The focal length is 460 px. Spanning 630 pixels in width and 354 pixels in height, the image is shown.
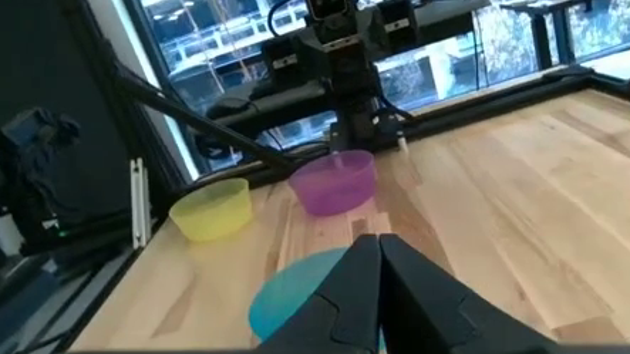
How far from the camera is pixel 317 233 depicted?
55.5 centimetres

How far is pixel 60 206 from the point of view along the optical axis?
34.53 inches

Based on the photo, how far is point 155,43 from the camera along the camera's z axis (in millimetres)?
3553

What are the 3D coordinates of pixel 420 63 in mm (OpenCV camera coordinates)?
(762, -822, 3292)

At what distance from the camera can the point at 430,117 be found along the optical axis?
799 mm

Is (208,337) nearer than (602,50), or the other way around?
(208,337)

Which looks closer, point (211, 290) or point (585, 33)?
point (211, 290)

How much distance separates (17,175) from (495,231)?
30.36 inches

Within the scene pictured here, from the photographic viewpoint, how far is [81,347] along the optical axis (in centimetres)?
49.0

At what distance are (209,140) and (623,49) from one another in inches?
141.77

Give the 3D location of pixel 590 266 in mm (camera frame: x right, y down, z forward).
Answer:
(212, 69, 342)

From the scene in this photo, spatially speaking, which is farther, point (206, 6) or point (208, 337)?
point (206, 6)

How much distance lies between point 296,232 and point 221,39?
320.0cm

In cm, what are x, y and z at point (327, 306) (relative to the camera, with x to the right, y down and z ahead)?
(0.2, 1.9, 6.9)

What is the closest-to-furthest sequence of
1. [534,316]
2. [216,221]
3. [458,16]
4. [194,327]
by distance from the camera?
[534,316]
[194,327]
[216,221]
[458,16]

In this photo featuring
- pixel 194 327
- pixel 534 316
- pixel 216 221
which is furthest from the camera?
pixel 216 221

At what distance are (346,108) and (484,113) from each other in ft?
0.747

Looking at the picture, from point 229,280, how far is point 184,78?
3372 mm

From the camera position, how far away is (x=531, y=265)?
367 mm

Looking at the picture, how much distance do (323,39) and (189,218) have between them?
30.3 centimetres

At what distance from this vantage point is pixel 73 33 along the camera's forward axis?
0.703 metres

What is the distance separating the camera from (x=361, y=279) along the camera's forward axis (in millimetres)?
79

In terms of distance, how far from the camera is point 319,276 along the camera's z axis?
0.410 m
